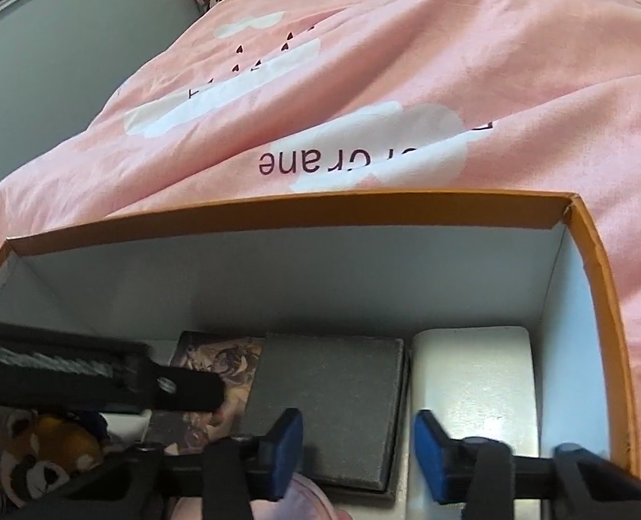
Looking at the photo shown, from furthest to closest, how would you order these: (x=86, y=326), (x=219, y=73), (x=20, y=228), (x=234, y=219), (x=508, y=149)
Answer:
(x=219, y=73) → (x=20, y=228) → (x=86, y=326) → (x=508, y=149) → (x=234, y=219)

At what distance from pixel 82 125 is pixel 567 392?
1.64 metres

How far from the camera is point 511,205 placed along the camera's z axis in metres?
0.14

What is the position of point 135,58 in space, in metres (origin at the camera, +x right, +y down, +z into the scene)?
(-0.749, -0.826, 1.491)

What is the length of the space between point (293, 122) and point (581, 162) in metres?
0.21

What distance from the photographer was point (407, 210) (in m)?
0.15

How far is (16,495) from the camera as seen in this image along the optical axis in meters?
0.17

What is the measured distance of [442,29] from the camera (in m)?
0.31

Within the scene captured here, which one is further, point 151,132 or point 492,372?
point 151,132

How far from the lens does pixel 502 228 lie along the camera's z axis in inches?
5.92

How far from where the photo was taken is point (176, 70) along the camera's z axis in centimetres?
61.0

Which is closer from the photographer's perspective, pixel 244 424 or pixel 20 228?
pixel 244 424

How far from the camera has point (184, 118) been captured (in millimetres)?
380

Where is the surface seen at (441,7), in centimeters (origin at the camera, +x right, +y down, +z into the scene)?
(9.4, -21.6, 30.8)

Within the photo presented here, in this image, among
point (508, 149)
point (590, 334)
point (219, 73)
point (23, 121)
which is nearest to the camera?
point (590, 334)

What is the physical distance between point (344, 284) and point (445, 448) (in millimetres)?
109

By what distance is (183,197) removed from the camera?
1.074 feet

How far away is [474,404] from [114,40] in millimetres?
1758

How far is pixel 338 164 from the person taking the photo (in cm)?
31.0

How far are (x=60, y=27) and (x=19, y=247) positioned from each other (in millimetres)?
1466

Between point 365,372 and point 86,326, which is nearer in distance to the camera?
point 365,372

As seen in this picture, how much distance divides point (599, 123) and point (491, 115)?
7.7 cm

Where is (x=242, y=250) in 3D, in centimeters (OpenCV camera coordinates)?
(-3.4, -0.5, 18.8)
